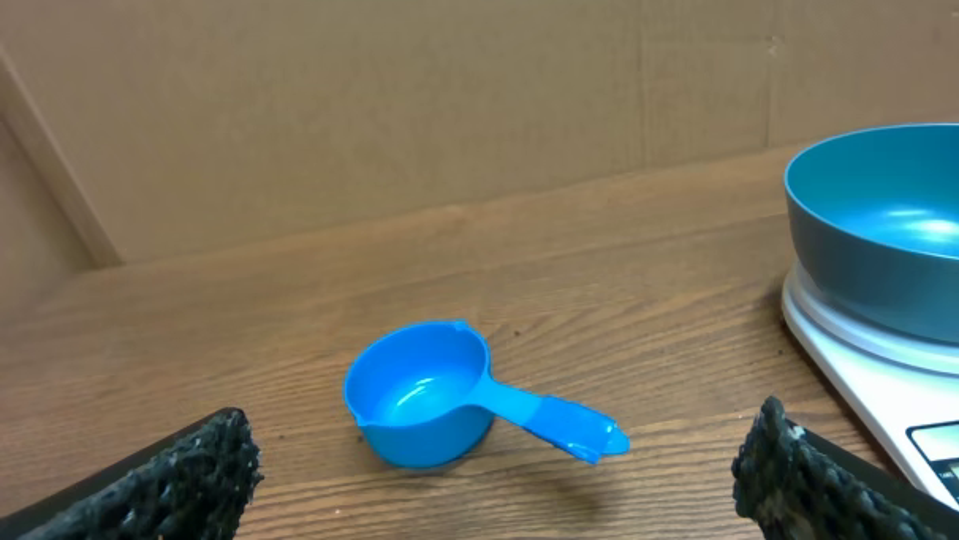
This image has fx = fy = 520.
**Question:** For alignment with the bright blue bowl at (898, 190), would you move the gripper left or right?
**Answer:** right

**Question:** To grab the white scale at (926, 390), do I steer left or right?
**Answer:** right

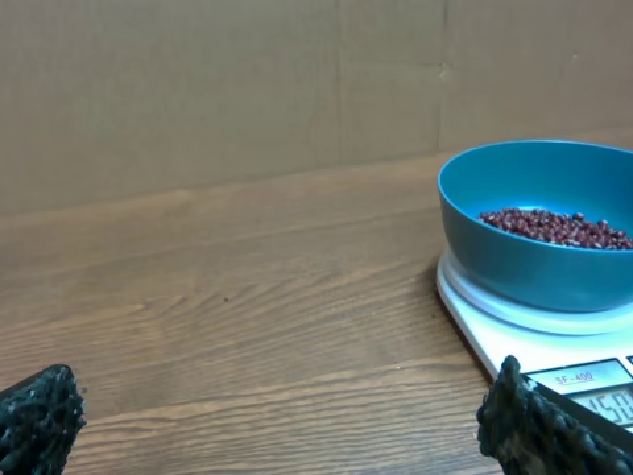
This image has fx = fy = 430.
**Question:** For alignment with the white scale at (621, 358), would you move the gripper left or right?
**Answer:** right

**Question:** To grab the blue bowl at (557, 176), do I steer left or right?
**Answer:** right

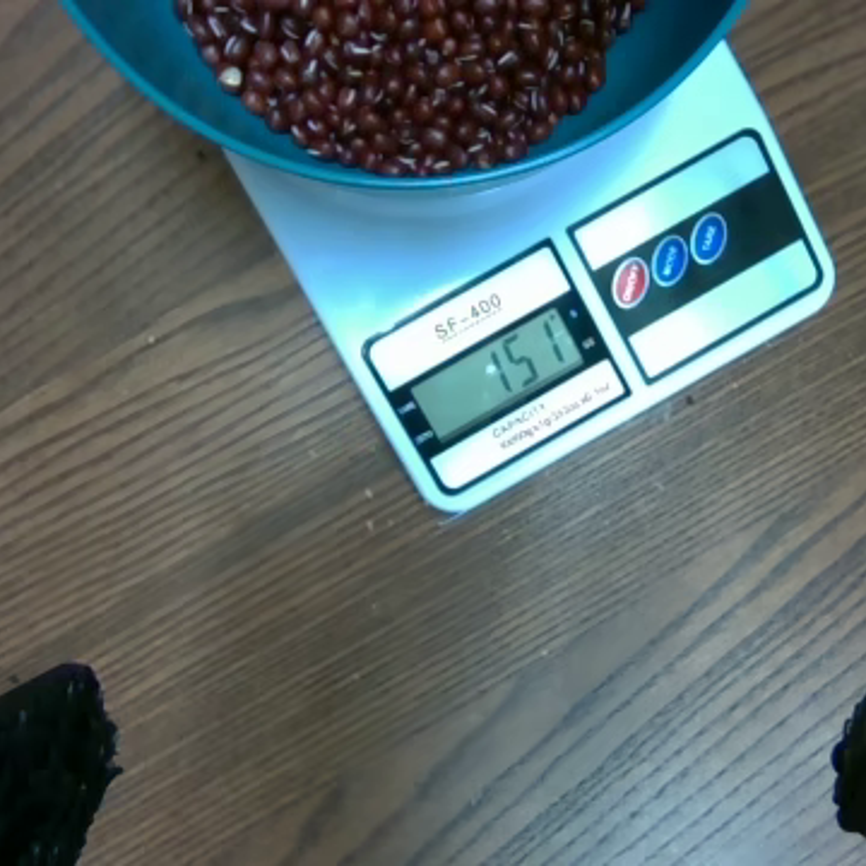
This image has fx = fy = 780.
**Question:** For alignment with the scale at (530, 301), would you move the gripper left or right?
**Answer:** right

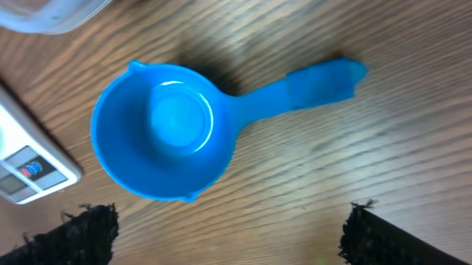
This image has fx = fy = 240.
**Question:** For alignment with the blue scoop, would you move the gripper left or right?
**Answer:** left

